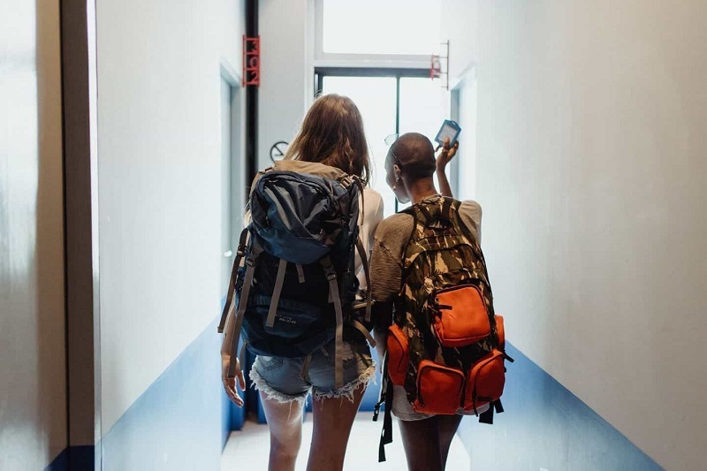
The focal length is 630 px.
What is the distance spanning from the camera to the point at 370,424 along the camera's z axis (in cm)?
390

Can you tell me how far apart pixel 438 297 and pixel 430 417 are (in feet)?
1.22

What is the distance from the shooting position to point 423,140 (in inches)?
68.2

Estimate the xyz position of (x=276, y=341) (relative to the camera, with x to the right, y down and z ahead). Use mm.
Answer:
(-179, 245, 1464)

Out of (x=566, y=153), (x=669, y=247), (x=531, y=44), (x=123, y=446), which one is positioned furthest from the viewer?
(x=531, y=44)

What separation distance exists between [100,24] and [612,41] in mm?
1099

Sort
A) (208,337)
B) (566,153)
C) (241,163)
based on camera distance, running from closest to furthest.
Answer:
(566,153) → (208,337) → (241,163)

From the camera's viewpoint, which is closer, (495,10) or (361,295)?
(361,295)

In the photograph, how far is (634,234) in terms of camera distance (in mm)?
1282

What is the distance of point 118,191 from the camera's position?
1396mm

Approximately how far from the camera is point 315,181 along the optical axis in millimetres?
1435

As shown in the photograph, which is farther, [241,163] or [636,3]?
[241,163]

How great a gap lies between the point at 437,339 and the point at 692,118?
2.41 feet

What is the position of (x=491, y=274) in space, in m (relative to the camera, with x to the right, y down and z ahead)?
(0.59, 0.17, 2.70)

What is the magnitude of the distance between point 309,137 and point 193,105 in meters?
0.79

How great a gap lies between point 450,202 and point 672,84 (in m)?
0.62

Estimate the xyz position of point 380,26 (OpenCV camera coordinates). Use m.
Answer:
(0.18, -1.40, 4.23)

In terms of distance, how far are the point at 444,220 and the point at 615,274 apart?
428 millimetres

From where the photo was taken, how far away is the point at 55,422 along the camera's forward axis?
1.16 metres

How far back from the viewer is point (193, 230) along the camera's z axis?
228 centimetres

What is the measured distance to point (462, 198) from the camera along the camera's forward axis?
12.7 ft

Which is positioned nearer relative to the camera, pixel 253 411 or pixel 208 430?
pixel 208 430

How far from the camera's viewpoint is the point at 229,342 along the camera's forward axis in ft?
5.34
